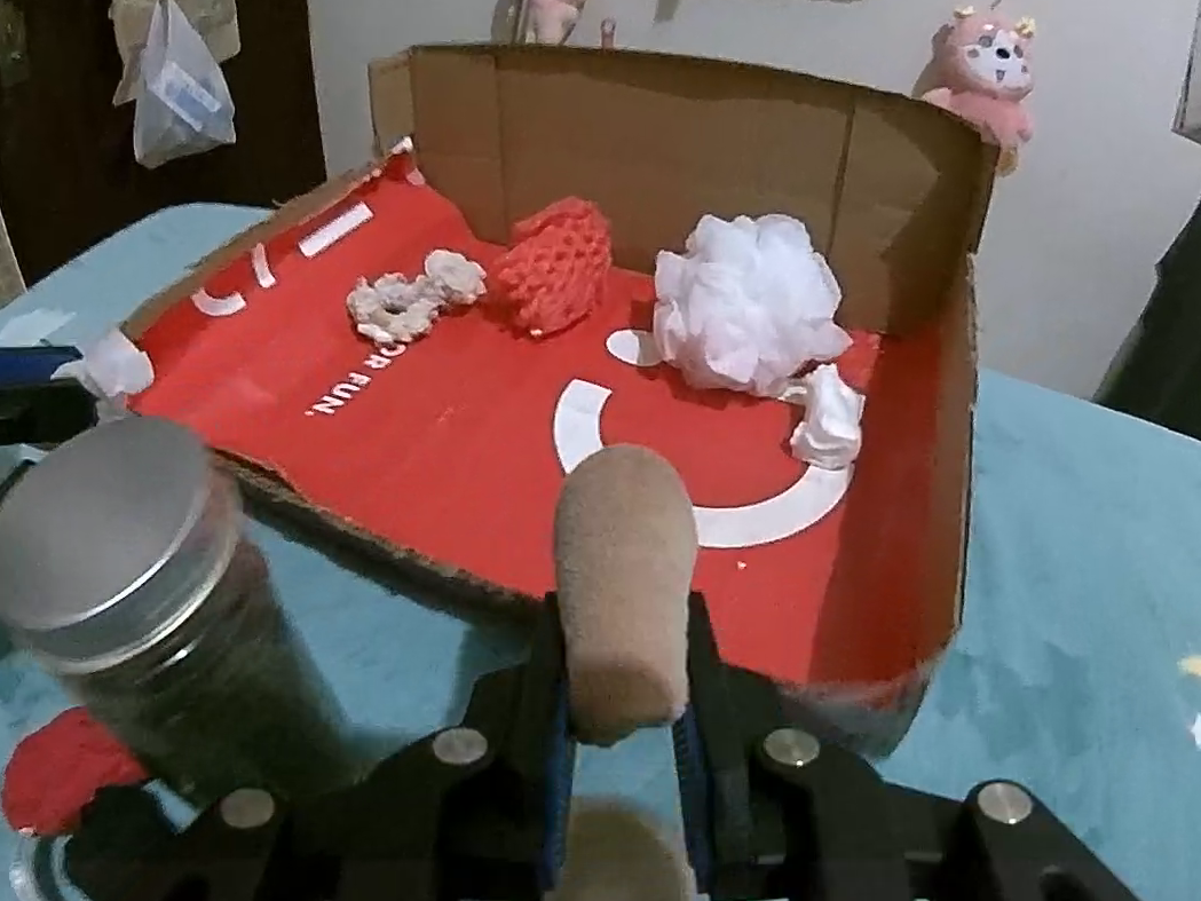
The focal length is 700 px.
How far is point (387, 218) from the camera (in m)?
0.416
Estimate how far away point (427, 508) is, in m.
0.271
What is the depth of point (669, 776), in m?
0.197
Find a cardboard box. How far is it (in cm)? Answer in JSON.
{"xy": [665, 140], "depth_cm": 36.9}
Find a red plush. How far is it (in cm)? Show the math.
Position in the image: (545, 284)
Endpoints: (512, 243), (603, 292)
Size in pixels = √((603 - 512)² + (292 - 243)²) = 103 px
True size ≈ 5.6 cm
Depth = focal length · true size / size in pixels = 700 · 5.6 / 103 = 38.1 cm
